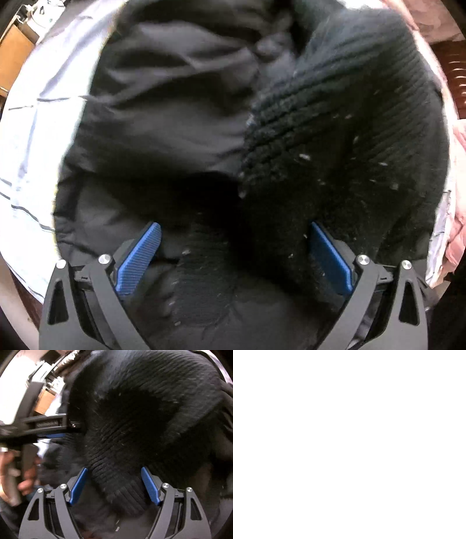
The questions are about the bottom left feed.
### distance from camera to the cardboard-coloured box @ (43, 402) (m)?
About 0.885m from the camera.

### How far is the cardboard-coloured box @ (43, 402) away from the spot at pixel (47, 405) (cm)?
approx 7.5cm

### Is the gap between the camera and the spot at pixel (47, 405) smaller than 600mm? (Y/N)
N

